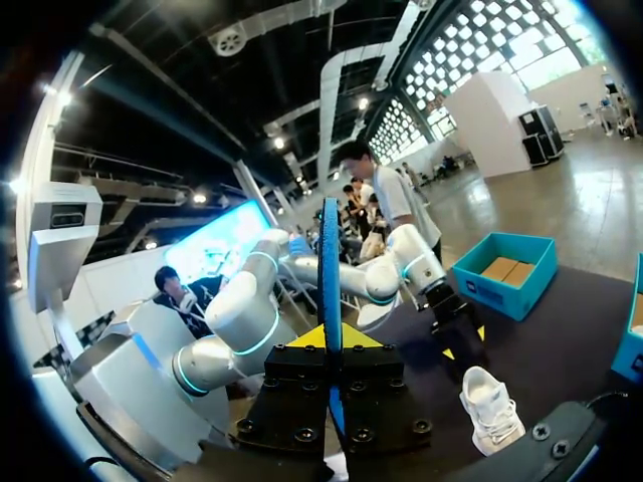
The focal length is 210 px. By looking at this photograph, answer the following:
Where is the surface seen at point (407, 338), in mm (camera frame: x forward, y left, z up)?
(765, -290, -372)

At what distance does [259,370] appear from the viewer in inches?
13.18

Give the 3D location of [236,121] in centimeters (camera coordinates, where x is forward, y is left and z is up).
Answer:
(410.2, 242.6, 308.4)

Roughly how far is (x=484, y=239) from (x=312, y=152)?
7.327m

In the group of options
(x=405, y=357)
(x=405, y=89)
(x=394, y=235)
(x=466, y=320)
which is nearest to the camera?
(x=466, y=320)

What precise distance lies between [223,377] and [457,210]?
489.1 cm

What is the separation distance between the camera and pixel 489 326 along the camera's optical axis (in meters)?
0.542

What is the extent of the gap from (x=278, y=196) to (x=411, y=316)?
6.734 metres

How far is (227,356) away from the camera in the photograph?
328 mm

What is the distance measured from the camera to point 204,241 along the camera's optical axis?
5.373 ft

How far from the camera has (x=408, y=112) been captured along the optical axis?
6043mm

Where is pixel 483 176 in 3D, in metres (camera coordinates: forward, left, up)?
(4.789, -4.287, 2.048)

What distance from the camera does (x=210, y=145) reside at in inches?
156.92

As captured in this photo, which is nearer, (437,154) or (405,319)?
(405,319)

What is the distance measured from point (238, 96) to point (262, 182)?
11.358ft

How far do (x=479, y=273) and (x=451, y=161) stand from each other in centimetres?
671.6

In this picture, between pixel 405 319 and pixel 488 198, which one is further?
pixel 488 198

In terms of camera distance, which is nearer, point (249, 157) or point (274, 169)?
point (249, 157)

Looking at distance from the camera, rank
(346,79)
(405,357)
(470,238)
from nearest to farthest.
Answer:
(405,357) < (470,238) < (346,79)

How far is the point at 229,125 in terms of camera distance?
160.49 inches

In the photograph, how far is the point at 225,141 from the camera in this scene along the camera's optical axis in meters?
4.467

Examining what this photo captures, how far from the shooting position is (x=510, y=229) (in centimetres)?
217.8

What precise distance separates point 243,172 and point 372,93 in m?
4.843
